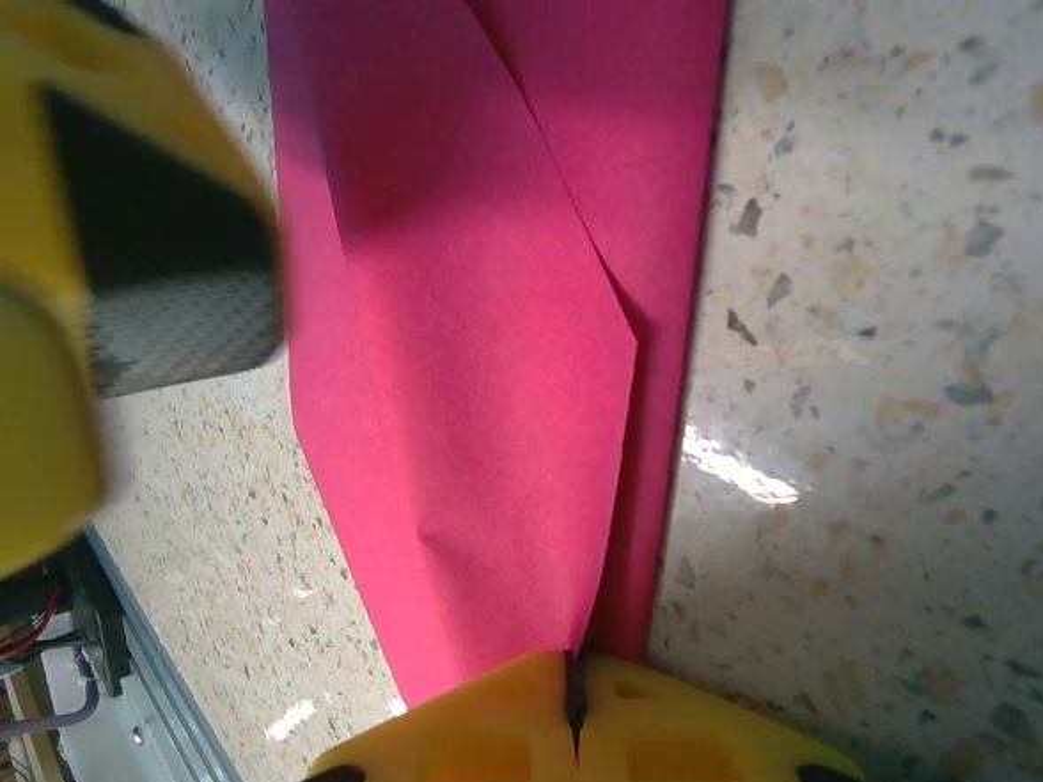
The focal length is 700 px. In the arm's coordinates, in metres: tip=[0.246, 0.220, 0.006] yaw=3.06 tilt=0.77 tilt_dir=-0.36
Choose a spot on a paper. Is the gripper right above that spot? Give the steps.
Paper: at (490, 164)
Spot straight below the gripper: (592, 682)
Offset right in the image ≈ -0.009 m
Offset up in the image ≈ 0.066 m
Image right, in the arm's axes = (cos(yaw), sin(yaw)) = (cos(3.06), sin(3.06)) = (-0.997, 0.082)
Image up, in the arm's axes = (-sin(yaw), cos(yaw)) = (-0.082, -0.997)
Move = offset right × image right + offset up × image up = -0.009 × (-0.997, 0.082) + 0.066 × (-0.082, -0.997) = (0.004, -0.067) m
Goal = tip + move = (0.246, 0.220) + (0.004, -0.067) = (0.250, 0.153) m
Distance to move = √(0.004² + (-0.067)²) = 0.067 m
Lined up (within 0.02 m)? 0.067 ≥ 0.02, so no
